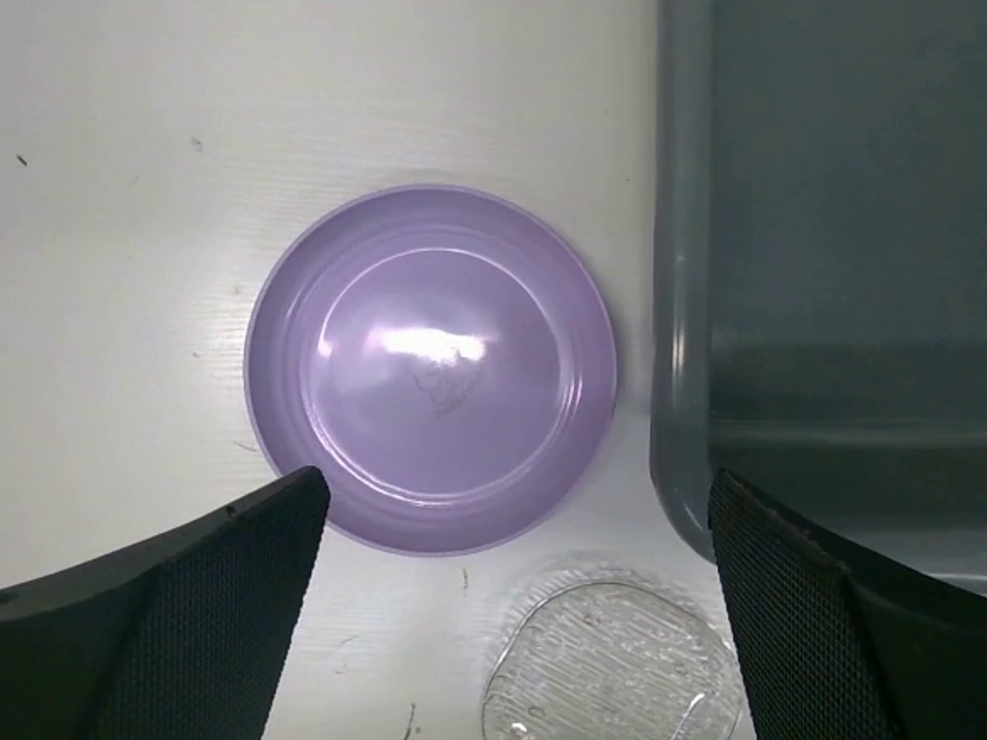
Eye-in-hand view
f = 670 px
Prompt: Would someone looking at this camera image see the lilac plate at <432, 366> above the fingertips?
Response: yes

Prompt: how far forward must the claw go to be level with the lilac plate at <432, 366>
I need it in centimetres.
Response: ~17.3 centimetres

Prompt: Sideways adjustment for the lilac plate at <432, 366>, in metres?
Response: left: 0.057 metres

